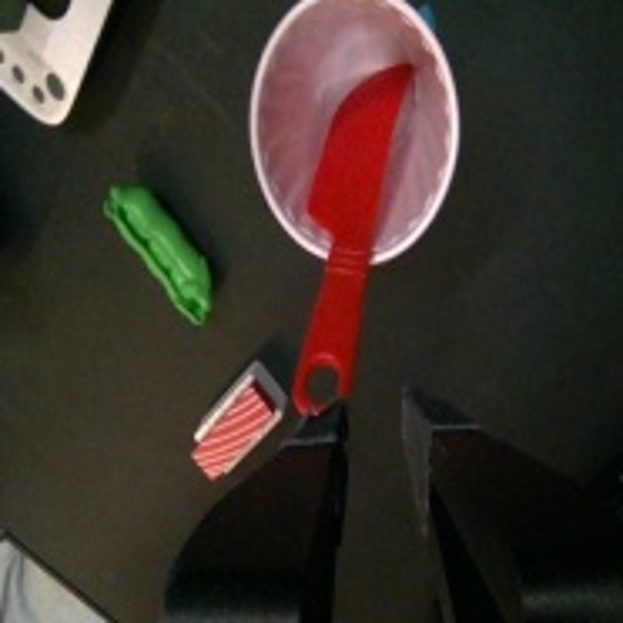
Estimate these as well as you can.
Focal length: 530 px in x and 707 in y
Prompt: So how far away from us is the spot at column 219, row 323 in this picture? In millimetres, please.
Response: 418

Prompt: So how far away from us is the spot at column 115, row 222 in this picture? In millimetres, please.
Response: 380

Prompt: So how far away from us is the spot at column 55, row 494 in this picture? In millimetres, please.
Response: 499

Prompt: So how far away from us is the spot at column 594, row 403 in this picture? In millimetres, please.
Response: 384

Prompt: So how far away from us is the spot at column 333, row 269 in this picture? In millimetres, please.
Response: 259

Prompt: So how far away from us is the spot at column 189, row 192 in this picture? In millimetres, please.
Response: 391

